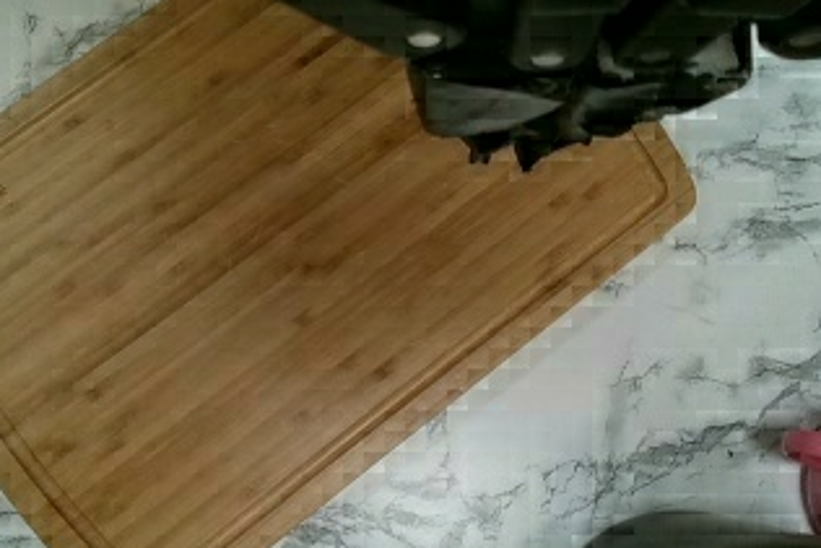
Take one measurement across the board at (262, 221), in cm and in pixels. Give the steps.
Real span ≈ 29.0 cm
Edges: (117, 36), (419, 422)
Span in the image = √((419 - 117)² + (422 - 36)²) = 490 px
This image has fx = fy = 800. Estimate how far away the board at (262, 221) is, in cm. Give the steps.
Distance from the camera = focal length · real span / span in the image = 800 · 29.0 / 490 = 47.3 cm
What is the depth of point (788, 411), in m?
0.458
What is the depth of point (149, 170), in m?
0.466
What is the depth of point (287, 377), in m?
0.444
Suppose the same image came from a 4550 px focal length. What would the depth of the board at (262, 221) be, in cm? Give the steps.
Distance from the camera = focal length · real span / span in the image = 4550 · 29.0 / 490 = 269.3 cm
